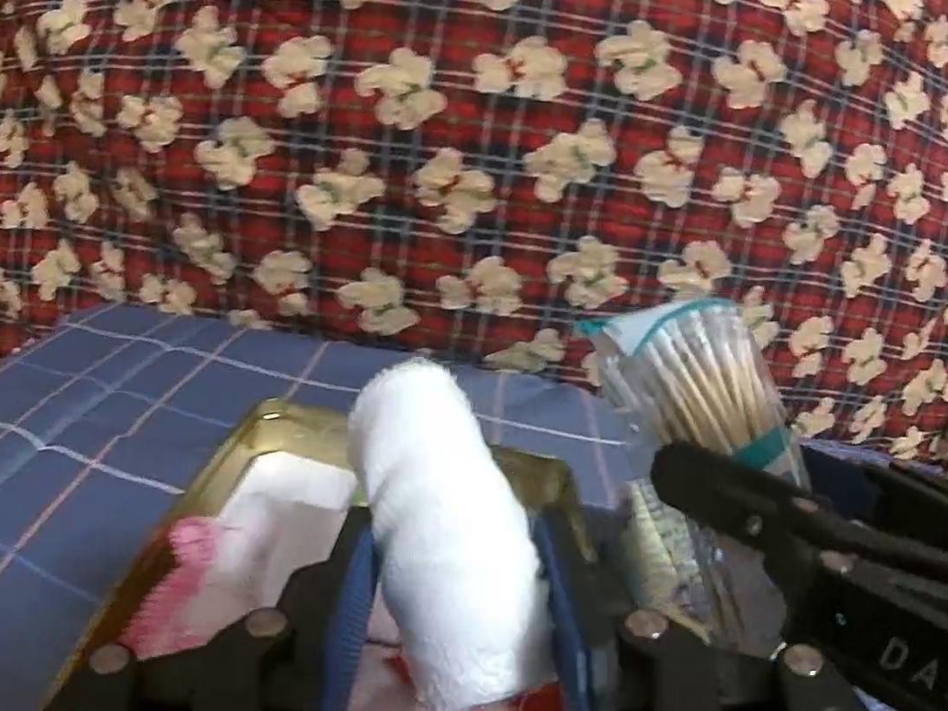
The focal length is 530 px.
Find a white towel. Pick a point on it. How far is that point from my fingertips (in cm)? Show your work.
Where the fingertips would meet: at (455, 527), depth: about 13.1 cm
White towel: at (460, 573), depth: about 9.3 cm
Forward = object depth - fingertip depth = 9.3 - 13.1 = -3.8 cm
Right of the fingertips: about 0.1 cm
Down from the fingertips: about -0.1 cm
Distance = sqrt(forward^2 + right^2 + down^2) = sqrt((-3.8)^2 + 0.1^2 + (-0.1)^2) = 3.8 cm
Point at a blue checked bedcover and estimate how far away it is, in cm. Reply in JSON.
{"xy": [101, 443], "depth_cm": 30.5}
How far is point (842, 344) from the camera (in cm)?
50.6
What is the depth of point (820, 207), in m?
0.43
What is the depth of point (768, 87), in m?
0.37
